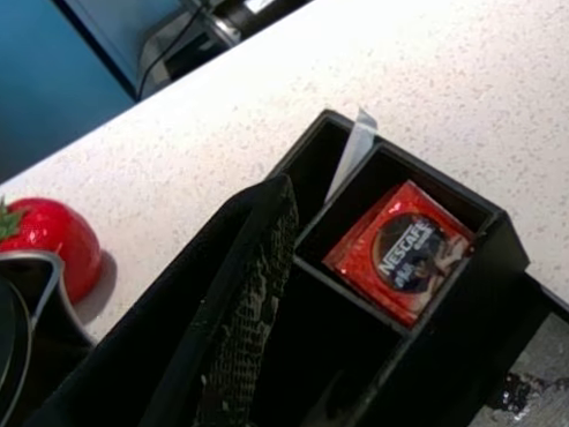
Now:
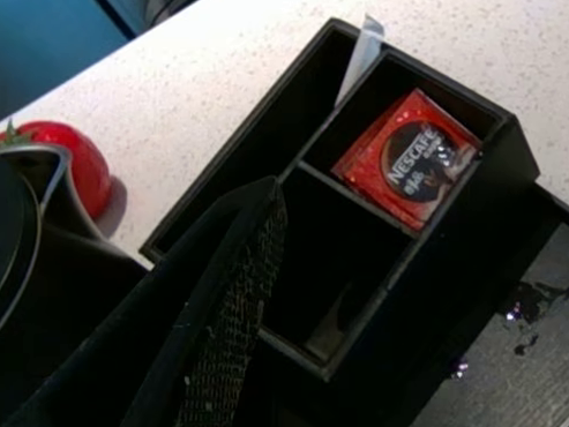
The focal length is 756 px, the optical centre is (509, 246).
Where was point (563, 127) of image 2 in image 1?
[553, 213]
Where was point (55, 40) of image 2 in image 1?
[49, 89]
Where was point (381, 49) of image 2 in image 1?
[374, 142]
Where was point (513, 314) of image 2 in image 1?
[501, 406]
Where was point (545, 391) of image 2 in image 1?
out of view
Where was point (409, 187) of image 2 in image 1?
[399, 278]
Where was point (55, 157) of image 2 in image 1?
[48, 264]
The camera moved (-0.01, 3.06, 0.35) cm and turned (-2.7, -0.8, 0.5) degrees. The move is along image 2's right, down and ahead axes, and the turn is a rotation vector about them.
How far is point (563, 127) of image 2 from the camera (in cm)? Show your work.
Same point in image 1: (553, 213)
Lens distortion: small
With the camera's turn undone = (553, 213) rotated by (2.7, 0.8, -0.5) degrees = (563, 177)
Parallax in y = 177 − 127 = 50 px
Pixels from centre = 177 − 246 = -69 px
Depth = (focal length × move down − pixels from centre × move ahead) / parallax = (756 × 3.06 − (-69) × 0.35) / 50 = (2313.36 − (-24.15)) / 50 = 2337.51 / 50 = 46.8 cm
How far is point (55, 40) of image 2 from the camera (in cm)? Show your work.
Same point in image 1: (49, 89)
Lens distortion: too large to triangulate
Estimated depth ≈ 158.9 cm
